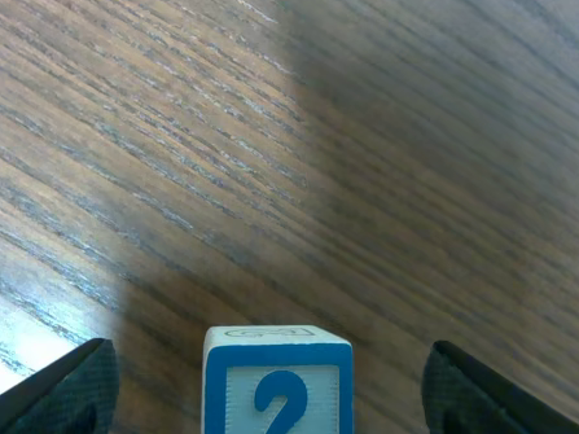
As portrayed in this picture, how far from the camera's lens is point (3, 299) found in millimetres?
102

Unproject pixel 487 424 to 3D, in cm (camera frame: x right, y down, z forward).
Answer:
(3.3, 3.4, 7.1)

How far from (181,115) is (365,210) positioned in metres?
0.059

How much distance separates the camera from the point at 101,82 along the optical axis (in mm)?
114

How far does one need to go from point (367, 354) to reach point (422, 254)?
3.3 cm

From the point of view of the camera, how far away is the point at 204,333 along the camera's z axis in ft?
0.361

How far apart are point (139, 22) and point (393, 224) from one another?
0.308 ft

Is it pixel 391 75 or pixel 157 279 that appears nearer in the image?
pixel 157 279

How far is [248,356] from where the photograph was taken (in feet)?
0.266

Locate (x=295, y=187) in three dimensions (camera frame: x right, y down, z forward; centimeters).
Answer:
(0.2, -0.8, 12.1)

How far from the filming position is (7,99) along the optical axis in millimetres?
108

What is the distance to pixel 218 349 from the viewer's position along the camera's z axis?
3.16 inches

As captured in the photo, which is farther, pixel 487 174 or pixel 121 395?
pixel 487 174

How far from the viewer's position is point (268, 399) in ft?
0.263

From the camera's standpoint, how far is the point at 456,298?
12.6 centimetres

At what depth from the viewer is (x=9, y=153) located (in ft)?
0.349

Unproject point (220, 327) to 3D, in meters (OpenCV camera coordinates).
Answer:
(-0.018, 0.029, 0.111)

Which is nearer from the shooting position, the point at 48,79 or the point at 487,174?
the point at 48,79

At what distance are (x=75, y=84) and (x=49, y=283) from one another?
0.054 meters

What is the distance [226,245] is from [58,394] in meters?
0.055

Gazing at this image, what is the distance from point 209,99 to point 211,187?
0.026m
